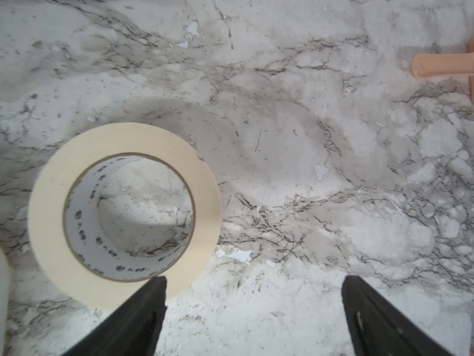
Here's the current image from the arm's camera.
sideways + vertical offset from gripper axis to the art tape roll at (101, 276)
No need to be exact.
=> Shift 0.09 meters to the left and 0.02 meters down.
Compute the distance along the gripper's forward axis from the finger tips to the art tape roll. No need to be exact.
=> 0.02 meters along the approach axis.
